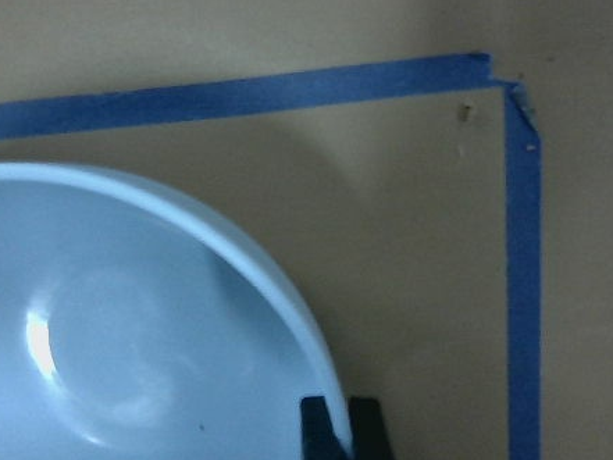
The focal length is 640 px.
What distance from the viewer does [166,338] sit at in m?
0.184

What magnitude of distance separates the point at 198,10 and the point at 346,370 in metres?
0.114

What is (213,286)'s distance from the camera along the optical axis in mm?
176

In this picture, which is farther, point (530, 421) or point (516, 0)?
point (530, 421)

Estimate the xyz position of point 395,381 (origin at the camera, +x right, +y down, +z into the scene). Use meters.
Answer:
(0.027, 0.047, 0.202)

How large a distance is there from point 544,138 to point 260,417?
110mm

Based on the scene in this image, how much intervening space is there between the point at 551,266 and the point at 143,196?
0.117 metres

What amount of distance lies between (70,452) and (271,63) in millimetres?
129

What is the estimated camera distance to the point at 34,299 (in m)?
0.180

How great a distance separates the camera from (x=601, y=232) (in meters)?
0.186

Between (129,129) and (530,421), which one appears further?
(530,421)

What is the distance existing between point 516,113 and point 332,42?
54 mm

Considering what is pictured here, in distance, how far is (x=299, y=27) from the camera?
0.169 meters

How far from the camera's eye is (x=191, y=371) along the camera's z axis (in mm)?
187

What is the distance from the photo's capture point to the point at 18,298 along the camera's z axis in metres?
0.179

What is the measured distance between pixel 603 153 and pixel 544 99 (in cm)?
2.3

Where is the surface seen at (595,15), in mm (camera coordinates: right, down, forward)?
(76, -56, 167)

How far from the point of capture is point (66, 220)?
16.5cm

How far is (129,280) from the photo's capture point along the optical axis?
17.8 cm

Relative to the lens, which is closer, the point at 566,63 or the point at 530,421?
the point at 566,63

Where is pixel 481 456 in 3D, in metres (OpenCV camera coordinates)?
(0.056, 0.072, 0.210)
